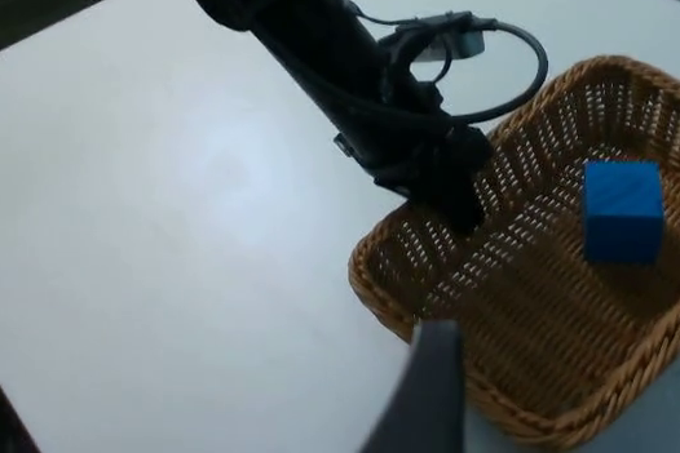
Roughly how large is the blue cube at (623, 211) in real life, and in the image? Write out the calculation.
Actual span ≈ 7.4 cm
Edges: (623, 161), (623, 262)
Span in the image = 262 − 161 = 101 px
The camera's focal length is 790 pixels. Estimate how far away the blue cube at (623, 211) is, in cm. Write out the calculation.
Distance from the camera = focal length × actual span / span in the image = 790 × 7.4 / 101 = 57.9 cm
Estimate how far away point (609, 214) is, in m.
0.547
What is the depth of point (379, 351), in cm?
55.5
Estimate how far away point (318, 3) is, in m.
0.407
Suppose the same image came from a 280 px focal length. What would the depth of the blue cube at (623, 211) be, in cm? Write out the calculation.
Distance from the camera = focal length × actual span / span in the image = 280 × 7.4 / 101 = 20.5 cm
